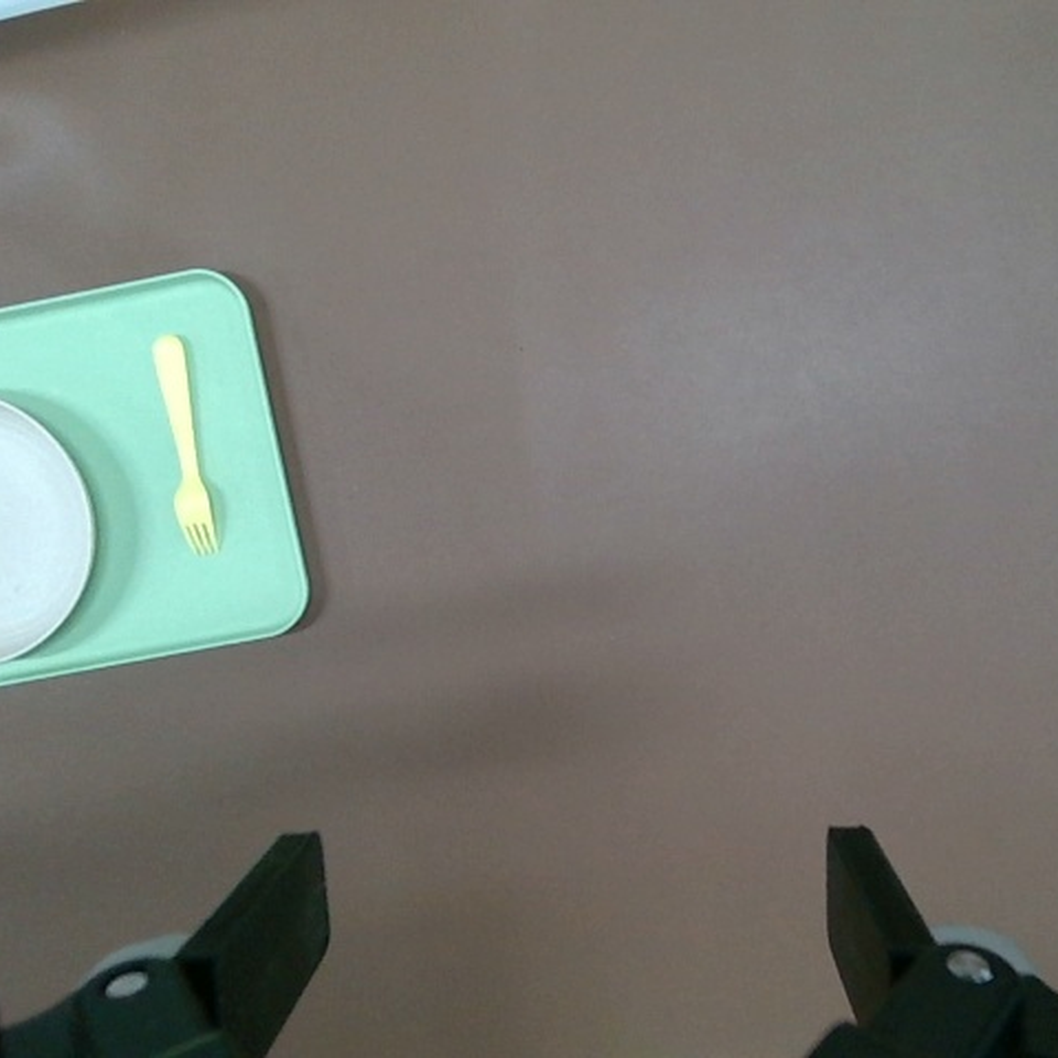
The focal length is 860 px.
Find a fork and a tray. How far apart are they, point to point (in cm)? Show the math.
Fork: at (170, 358), depth ≈ 60.6 cm
Tray: at (67, 358), depth ≈ 61.0 cm
Difference across the image ≈ 7.8 cm
Depth difference = 61.0 - 60.6 = 0.4 cm
Distance = √(difference across the image² + depth difference²) = √(7.8² + 0.4²) = 7.8 cm
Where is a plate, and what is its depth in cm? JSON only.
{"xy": [7, 519], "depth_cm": 62.0}
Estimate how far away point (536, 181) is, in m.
0.59
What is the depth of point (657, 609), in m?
0.61
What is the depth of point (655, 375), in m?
0.60
